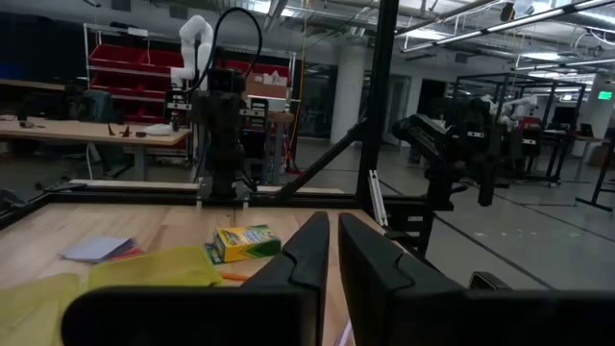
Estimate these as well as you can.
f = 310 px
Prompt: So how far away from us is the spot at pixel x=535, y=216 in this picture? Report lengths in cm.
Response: Maybe 337 cm.

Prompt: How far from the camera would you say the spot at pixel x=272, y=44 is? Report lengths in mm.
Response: Looks like 4897 mm.

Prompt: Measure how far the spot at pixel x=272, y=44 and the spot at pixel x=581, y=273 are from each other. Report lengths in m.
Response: Roughly 4.62 m in a straight line.

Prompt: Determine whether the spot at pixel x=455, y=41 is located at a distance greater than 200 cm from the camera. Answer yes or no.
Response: Yes.

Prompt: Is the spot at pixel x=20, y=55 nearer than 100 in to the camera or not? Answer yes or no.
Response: No.

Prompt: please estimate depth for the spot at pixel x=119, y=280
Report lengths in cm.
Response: 42 cm from the camera.

